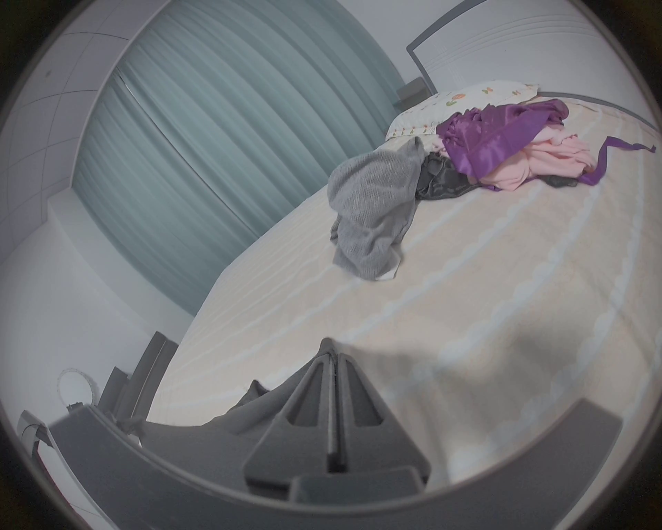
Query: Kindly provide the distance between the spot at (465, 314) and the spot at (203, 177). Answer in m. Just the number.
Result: 1.737
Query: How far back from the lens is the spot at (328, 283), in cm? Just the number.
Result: 30.2
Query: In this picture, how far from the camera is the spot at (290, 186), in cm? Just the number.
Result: 131.3
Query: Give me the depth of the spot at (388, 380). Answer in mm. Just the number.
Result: 140
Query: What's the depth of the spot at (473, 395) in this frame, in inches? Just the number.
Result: 3.5
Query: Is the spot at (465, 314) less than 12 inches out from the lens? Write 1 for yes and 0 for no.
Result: 1
